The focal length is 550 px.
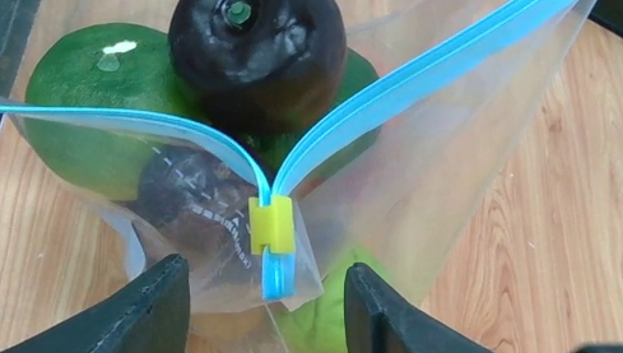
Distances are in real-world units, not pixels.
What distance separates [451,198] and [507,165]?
0.304ft

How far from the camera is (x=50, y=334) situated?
0.09m

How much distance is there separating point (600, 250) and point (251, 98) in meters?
0.45

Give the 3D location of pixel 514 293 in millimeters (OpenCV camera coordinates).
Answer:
(161, 94, 436)

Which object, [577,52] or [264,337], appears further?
[577,52]

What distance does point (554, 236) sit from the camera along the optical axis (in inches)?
19.12

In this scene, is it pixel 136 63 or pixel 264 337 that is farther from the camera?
pixel 264 337

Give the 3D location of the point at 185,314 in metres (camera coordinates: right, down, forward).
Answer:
(-0.033, 0.036, 0.140)

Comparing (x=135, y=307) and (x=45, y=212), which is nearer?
(x=135, y=307)

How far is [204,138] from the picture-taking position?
13.9cm

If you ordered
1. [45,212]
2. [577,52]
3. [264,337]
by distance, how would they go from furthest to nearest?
[577,52] → [264,337] → [45,212]

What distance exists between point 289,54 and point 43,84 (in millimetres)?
94

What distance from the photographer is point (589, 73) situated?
61.8 cm

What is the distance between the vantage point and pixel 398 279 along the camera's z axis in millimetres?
383

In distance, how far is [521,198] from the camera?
48.5 centimetres

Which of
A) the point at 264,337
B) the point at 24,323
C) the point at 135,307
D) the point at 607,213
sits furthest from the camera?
the point at 607,213

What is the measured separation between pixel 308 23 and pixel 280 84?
0.068 feet

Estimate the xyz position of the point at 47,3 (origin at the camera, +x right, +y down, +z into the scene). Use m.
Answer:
(-0.171, -0.112, 0.352)

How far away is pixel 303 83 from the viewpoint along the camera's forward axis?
0.583ft

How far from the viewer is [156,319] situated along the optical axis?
0.367ft

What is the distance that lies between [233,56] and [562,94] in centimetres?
49.4

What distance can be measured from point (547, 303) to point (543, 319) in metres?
0.01

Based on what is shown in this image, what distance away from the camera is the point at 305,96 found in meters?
0.18
